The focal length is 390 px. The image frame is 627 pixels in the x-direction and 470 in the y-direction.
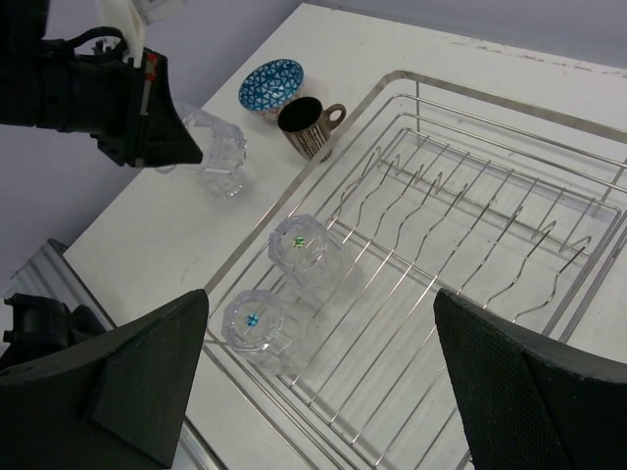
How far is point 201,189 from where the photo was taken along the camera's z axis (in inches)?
25.70

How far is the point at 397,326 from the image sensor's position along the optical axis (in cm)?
44.4

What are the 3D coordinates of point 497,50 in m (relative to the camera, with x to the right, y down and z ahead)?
(0.271, -0.294, 0.587)

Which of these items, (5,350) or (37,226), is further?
(37,226)

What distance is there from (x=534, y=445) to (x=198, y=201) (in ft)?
2.053

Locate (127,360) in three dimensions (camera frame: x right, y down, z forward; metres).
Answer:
(-0.045, 0.028, 0.088)

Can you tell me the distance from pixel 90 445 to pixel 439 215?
0.465 meters

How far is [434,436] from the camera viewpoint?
0.382 metres

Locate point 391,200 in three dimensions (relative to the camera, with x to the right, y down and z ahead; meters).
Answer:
(0.095, -0.055, 0.524)

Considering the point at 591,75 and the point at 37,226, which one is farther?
the point at 37,226

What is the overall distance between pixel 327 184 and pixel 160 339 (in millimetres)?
482

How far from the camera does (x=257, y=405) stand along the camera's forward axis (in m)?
0.451

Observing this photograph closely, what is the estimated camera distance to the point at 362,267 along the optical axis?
49.3 cm

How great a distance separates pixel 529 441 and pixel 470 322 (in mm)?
37

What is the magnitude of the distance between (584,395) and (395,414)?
0.376 meters

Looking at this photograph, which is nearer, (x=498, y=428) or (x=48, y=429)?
(x=48, y=429)

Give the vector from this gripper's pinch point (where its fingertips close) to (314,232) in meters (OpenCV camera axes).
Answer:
(-0.005, -0.027, 0.252)

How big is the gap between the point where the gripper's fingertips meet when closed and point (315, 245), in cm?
24.6

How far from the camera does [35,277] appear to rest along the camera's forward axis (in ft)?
2.227

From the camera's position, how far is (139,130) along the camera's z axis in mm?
321

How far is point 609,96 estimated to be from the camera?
491mm

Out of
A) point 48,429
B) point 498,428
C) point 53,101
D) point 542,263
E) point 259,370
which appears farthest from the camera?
point 259,370

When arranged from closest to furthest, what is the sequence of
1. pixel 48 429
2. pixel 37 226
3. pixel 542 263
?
pixel 48 429, pixel 542 263, pixel 37 226

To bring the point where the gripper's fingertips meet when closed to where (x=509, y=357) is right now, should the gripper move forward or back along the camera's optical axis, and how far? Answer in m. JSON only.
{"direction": "back", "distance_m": 0.062}

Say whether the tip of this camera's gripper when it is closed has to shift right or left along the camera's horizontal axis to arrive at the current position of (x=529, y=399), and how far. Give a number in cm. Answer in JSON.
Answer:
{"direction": "right", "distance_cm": 4.5}

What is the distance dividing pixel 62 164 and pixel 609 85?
2.789ft

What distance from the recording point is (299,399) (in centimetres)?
44.1
